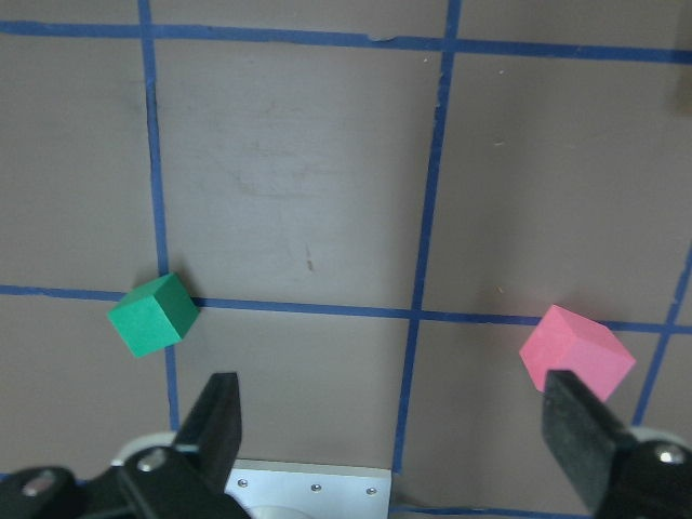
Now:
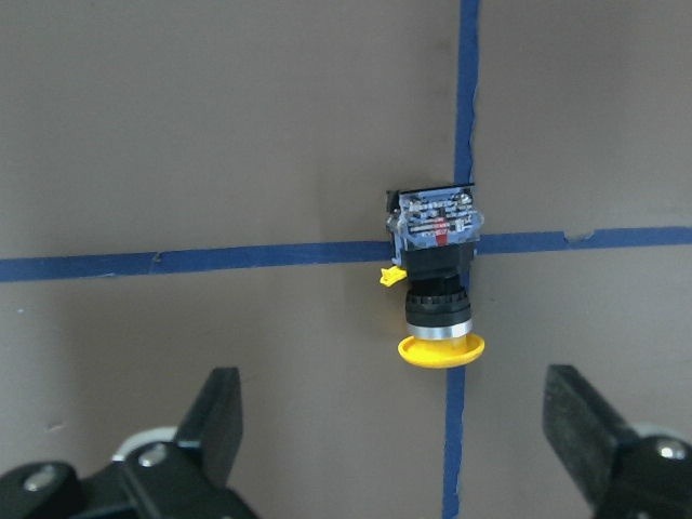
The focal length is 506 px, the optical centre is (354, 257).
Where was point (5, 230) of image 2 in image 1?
[504, 26]
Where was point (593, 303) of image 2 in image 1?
out of view
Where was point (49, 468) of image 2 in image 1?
on the gripper
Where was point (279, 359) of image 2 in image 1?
[625, 122]
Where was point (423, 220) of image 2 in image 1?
out of view
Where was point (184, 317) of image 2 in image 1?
[581, 88]
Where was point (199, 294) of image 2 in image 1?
[593, 75]
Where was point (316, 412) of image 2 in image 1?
[636, 159]
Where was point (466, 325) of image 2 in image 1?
out of view
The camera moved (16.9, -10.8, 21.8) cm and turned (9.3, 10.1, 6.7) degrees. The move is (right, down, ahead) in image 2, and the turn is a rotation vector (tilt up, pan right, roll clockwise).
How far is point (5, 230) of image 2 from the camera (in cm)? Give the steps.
Match in image 1: (504, 26)
Lens distortion: small
With the camera's turn undone = (504, 26) rotated by (-9.3, -10.1, -6.7) degrees = (384, 115)
Disparity in x = 384 - 5 = 379 px
Pixels from centre = 384 - 354 = 30 px
Depth = (focal length * move right - pixels from centre * move ahead) / disparity = (506 * 16.9 - 30 * 21.8) / 379 = (8551.4 - 654) / 379 = 7897.4 / 379 = 20.8 cm
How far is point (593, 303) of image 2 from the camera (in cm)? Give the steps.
Match in image 1: out of view, so can't triangulate
Depth ≈ 26.1 cm
